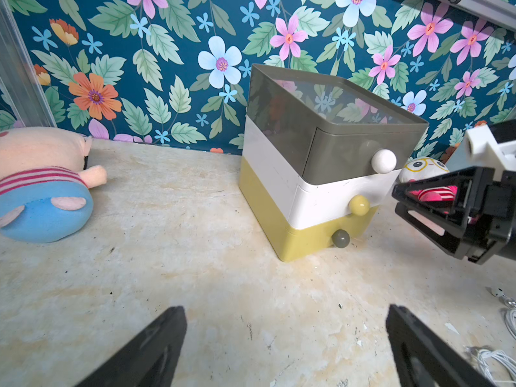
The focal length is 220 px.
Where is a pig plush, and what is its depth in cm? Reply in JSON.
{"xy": [41, 198], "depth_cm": 25.0}
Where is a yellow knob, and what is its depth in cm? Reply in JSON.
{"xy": [359, 203], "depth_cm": 30.5}
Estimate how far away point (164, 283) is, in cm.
27.6
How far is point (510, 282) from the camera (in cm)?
43.9
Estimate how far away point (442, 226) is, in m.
0.217
